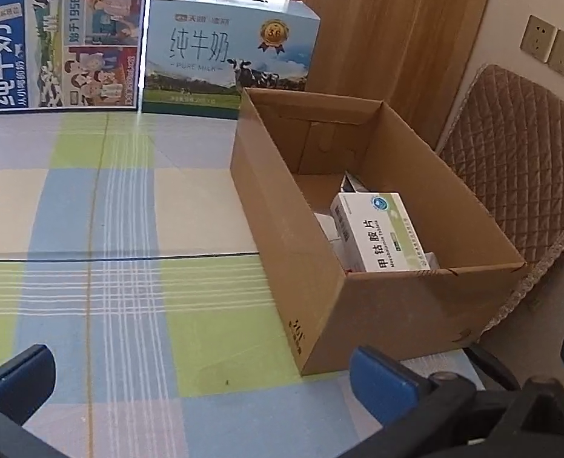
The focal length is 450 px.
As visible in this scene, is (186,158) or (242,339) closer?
(242,339)

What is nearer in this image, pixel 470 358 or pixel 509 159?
pixel 470 358

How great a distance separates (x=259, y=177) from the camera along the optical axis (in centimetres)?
49.5

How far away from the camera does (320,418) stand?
369 mm

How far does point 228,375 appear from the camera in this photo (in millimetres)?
383

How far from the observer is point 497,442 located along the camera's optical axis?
0.220 ft

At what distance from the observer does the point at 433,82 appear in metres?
1.01

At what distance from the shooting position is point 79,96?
659 mm

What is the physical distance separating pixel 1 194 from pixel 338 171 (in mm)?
475

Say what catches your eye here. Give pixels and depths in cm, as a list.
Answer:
- open brown cardboard box (338,291): 33.2 cm
- small white box (381,232): 41.9 cm

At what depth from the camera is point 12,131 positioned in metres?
0.59

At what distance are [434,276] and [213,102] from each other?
50.9 cm

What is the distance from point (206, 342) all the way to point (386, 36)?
2.528 ft

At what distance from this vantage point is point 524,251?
0.81 metres

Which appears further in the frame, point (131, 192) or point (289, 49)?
point (289, 49)

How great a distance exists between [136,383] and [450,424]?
0.33m

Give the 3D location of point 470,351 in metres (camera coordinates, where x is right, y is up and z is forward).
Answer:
(0.227, -0.140, 0.489)

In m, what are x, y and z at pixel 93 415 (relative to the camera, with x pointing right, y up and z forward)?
(-0.146, -0.150, 0.316)
